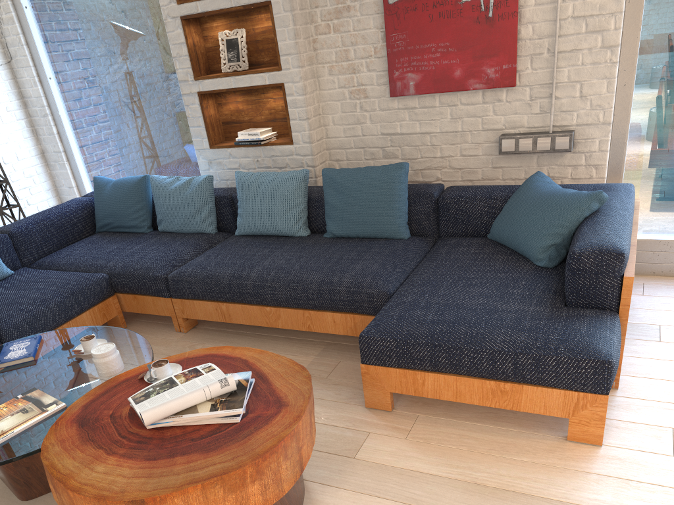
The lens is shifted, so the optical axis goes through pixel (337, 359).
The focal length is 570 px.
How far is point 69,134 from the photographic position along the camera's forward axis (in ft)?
16.0

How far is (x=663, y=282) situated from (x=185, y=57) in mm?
3319

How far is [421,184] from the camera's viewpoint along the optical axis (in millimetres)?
3387

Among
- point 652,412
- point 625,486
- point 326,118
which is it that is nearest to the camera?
point 625,486

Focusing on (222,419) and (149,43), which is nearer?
(222,419)

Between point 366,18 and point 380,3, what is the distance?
0.11 metres

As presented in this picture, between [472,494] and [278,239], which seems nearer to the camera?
[472,494]

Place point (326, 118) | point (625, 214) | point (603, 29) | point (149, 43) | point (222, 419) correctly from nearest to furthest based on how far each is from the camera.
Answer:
point (222, 419) < point (625, 214) < point (603, 29) < point (326, 118) < point (149, 43)

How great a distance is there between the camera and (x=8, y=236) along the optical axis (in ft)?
12.5

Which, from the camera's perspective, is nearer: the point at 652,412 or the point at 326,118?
the point at 652,412

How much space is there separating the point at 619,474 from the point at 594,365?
407mm

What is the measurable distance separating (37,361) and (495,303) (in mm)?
2032

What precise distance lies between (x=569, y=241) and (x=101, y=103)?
386 cm

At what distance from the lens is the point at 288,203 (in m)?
3.52

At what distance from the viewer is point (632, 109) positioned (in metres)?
3.12

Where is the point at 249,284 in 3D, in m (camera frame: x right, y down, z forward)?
(-0.48, -0.41, 3.16)

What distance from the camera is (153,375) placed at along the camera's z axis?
223 centimetres

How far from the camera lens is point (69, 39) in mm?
4429

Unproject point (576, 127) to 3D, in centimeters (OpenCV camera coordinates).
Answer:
(133, -129, 319)

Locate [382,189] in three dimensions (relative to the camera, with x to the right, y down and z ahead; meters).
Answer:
(0.26, -0.96, 3.23)

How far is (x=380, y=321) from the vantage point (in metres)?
2.50

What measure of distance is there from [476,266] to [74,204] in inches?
121

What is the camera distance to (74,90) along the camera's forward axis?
4658 mm
